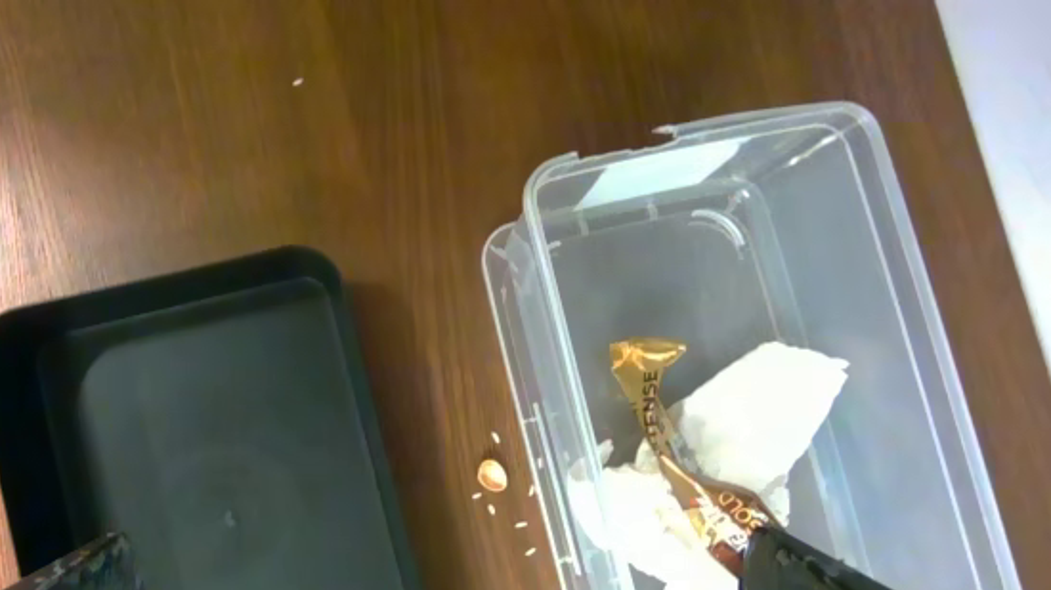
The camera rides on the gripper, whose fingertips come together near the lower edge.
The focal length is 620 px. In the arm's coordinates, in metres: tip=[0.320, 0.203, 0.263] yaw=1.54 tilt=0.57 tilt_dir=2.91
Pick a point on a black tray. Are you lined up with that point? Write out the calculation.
Black tray: at (174, 390)
Where the gripper would land: (386, 452)
Gap right in the picture ≈ -0.120 m
Gap up in the picture ≈ 0.033 m
Picture right, in the arm's axes = (cos(yaw), sin(yaw)) = (cos(1.54), sin(1.54)) = (0.031, 1.000)
Picture up, in the arm's axes = (-sin(yaw), cos(yaw)) = (-1.000, 0.031)
Move = gap right * picture right + gap up * picture up = -0.120 * (0.031, 1.000) + 0.033 * (-1.000, 0.031) = (-0.037, -0.119) m
Goal = tip + move = (0.320, 0.203) + (-0.037, -0.119) = (0.283, 0.084) m
Distance to move = sqrt((-0.037)^2 + (-0.119)^2) = 0.125 m
Lined up (within 0.02 m)? 0.125 >= 0.02, so no
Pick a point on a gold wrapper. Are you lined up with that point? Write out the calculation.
Gold wrapper: at (723, 506)
Where the gripper would land: (386, 452)
Gap right in the picture ≈ 0.182 m
Gap up in the picture ≈ -0.028 m
Picture right, in the arm's axes = (cos(yaw), sin(yaw)) = (cos(1.54), sin(1.54)) = (0.031, 1.000)
Picture up, in the arm's axes = (-sin(yaw), cos(yaw)) = (-1.000, 0.031)
Move = gap right * picture right + gap up * picture up = 0.182 * (0.031, 1.000) + (-0.028) * (-1.000, 0.031) = (0.034, 0.181) m
Goal = tip + move = (0.320, 0.203) + (0.034, 0.181) = (0.354, 0.384) m
Distance to move = sqrt(0.034^2 + 0.181^2) = 0.184 m
Lined up (within 0.02 m)? 0.184 >= 0.02, so no
